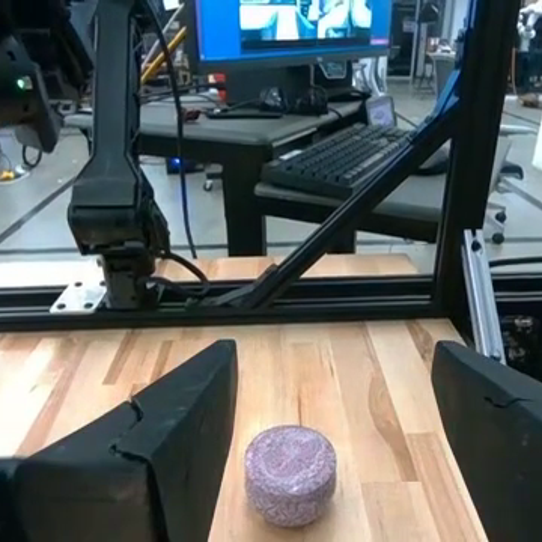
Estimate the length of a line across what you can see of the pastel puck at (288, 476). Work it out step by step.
True size: about 5.9 cm
Edge pixels: (244, 476), (336, 476)
Size in the image = 336 - 244 = 92 px
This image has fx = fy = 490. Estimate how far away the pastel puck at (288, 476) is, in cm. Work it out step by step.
Depth = focal length * true size / size in the image = 490 * 5.9 / 92 = 31.4 cm
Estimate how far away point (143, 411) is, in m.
0.070
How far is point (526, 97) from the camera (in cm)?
467.9
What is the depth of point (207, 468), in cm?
8.2
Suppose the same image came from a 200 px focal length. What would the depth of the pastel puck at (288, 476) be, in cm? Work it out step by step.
Depth = focal length * true size / size in the image = 200 * 5.9 / 92 = 12.8 cm
